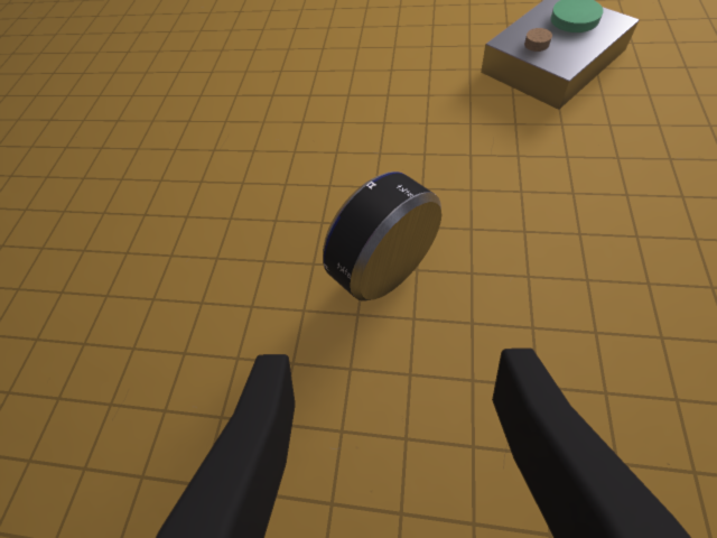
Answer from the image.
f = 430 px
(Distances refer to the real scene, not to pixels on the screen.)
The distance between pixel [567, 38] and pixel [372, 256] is 31.4 cm.
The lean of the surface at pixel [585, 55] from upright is 90°.
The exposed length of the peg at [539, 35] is 0.9 cm.
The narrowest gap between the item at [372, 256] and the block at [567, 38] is 18.8 cm.
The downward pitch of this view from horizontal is 59°.
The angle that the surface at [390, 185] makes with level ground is 16°.
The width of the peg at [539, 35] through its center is 2.2 cm.
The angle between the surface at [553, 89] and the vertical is 0°.
